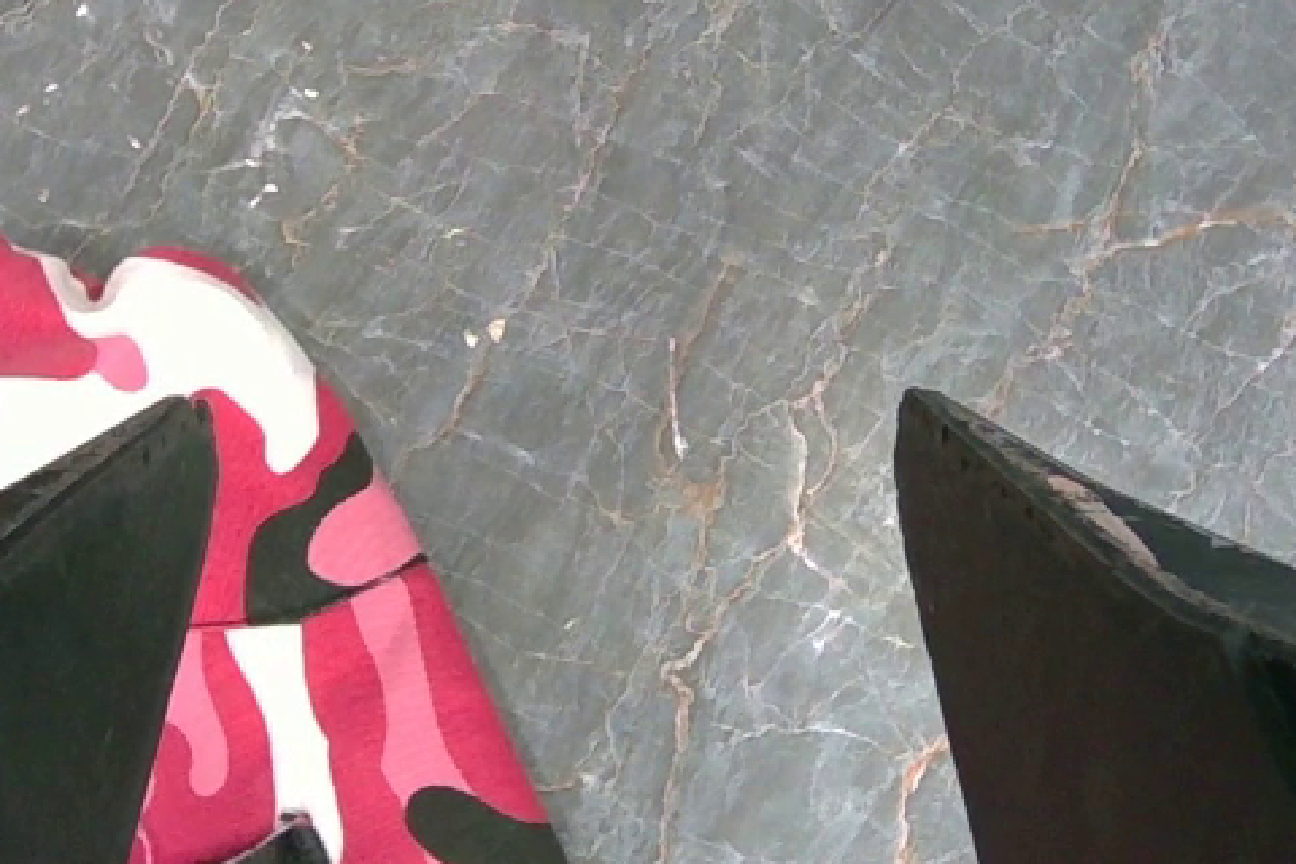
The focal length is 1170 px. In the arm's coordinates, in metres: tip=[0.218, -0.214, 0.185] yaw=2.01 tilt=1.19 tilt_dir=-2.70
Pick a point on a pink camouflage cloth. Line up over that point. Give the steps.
Pink camouflage cloth: at (336, 800)
Going straight down, the gripper lands at: (565, 532)
Error right in the image ≈ -0.054 m
Error up in the image ≈ -0.064 m
Image right, in the arm's axes = (cos(yaw), sin(yaw)) = (cos(2.01), sin(2.01)) = (-0.425, 0.905)
Image up, in the arm's axes = (-sin(yaw), cos(yaw)) = (-0.905, -0.425)
Move = error right × image right + error up × image up = -0.054 × (-0.425, 0.905) + (-0.064) × (-0.905, -0.425) = (0.081, -0.022) m
New position = tip + move = (0.218, -0.214) + (0.081, -0.022) = (0.299, -0.236) m
Distance to move = √(0.081² + (-0.022)²) = 0.084 m
Lined up before the move (within 0.02 m)? 0.084 ≥ 0.02, so no
